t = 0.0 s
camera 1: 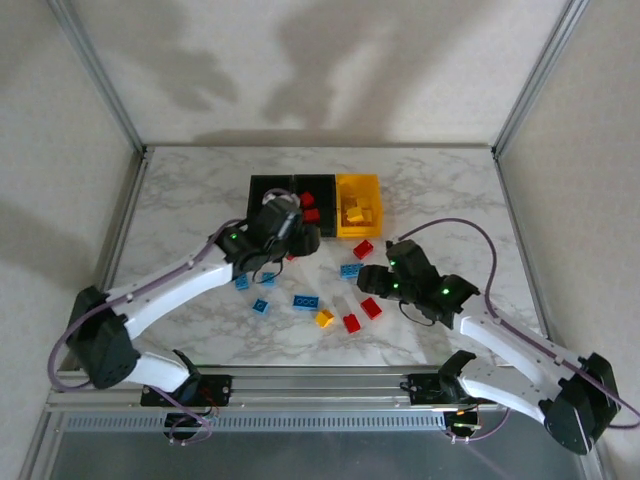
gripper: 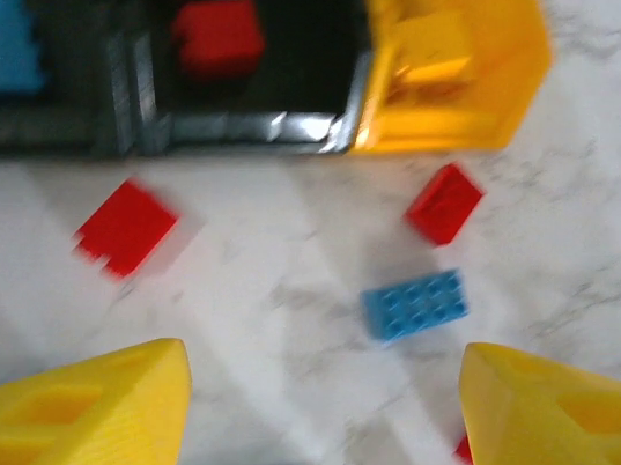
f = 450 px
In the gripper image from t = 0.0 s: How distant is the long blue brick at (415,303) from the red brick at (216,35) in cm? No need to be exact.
19 cm
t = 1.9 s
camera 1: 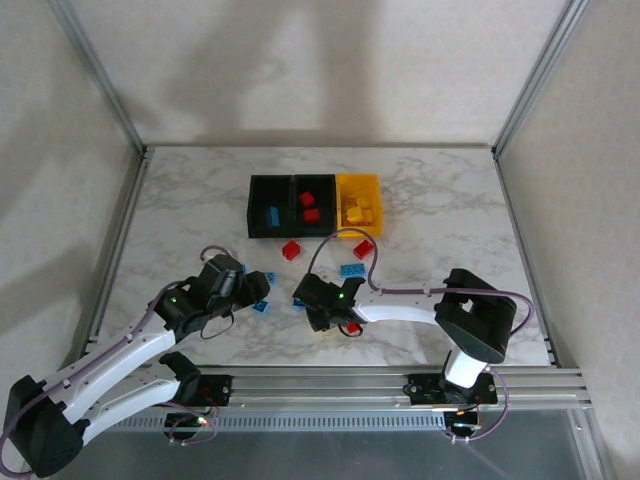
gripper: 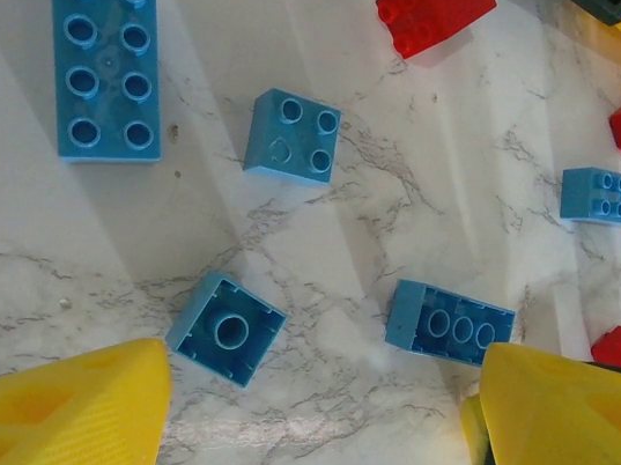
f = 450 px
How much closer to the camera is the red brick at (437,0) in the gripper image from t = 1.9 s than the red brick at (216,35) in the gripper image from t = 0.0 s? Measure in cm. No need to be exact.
5 cm
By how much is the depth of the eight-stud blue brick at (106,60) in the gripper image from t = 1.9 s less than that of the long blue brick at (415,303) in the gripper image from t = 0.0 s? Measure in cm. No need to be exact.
13 cm
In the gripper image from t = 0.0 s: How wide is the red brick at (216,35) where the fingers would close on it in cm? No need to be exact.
4 cm
